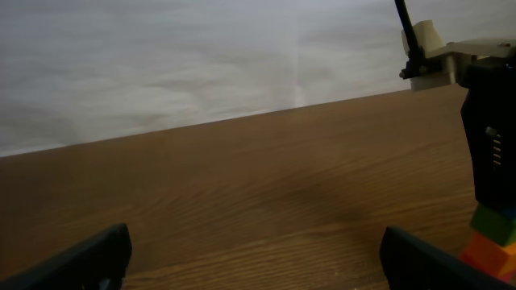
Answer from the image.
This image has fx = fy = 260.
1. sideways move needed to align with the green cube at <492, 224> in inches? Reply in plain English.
Best guess: 7.6 in right.
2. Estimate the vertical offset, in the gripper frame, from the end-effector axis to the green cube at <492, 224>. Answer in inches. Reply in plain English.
It's 3.2 in down.
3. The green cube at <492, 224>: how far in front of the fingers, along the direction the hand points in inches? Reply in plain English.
About 4.2 in, forward only.
